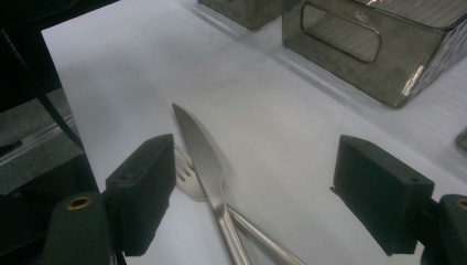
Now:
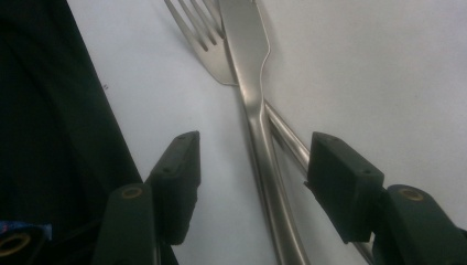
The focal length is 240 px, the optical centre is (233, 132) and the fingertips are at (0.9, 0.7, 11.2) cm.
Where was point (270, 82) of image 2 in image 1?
[230, 192]
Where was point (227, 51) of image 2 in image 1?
[198, 178]
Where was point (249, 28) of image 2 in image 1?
[209, 160]
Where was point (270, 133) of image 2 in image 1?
[234, 226]
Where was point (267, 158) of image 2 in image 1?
[235, 245]
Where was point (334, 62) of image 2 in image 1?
[271, 169]
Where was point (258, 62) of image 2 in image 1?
[218, 179]
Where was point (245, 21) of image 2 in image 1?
[206, 157]
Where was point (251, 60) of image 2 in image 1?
[214, 179]
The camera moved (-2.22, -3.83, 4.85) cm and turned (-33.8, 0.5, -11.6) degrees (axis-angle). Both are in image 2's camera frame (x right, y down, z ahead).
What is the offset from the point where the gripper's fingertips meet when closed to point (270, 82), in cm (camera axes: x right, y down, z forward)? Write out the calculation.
Same point in image 1: (230, 192)
Lens distortion: small
Corrected for the turn = (230, 192) rotated by (33.8, -0.5, 11.6) degrees = (230, 45)
Shift in x = 230 − 270 = -40 px
Pixels from centre = 230 − 233 = -3 px
Depth = (focal length × move right − pixels from centre × move ahead) / shift = (240 × (-2.22) − (-3) × 4.85) / (-40) = (-532.8 − (-14.55)) / (-40) = -518.25 / (-40) = 13.0 cm
Right of the camera = (x − centre x) × depth / focal length = (270 − 233) × 13.0 / 240 = 2.0 cm
Down from the camera = (y − centre y) × depth / focal length = (82 − 132) × 13.0 / 240 = -2.7 cm
From the fingertips = (right, down, depth) − fingertips = (2.0, -2.7, 13.0) − (0.9, 0.7, 11.2) = (1.1, -3.4, 1.8) cm
Would the fingertips close on that exact spot? no
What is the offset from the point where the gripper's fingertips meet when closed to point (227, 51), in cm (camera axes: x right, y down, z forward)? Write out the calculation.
Same point in image 1: (198, 178)
Lens distortion: small
Corrected for the turn = (198, 178) rotated by (33.8, -0.5, 11.6) degrees = (199, 22)
Shift in y = 22 − 51 = -29 px
Pixels from centre = 22 − 132 = -110 px
Depth = (focal length × move down − pixels from centre × move ahead) / shift = (240 × (-3.83) − (-110) × 4.85) / (-29) = (-919.2 − (-533.5)) / (-29) = -385.7 / (-29) = 13.3 cm
Right of the camera = (x − centre x) × depth / focal length = (227 − 233) × 13.3 / 240 = -0.3 cm
Down from the camera = (y − centre y) × depth / focal length = (51 − 132) × 13.3 / 240 = -4.5 cm
From the fingertips = (right, down, depth) − fingertips = (-0.3, -4.5, 13.3) − (0.9, 0.7, 11.2) = (-1.2, -5.2, 2.1) cm
Would the fingertips close on that exact spot? no
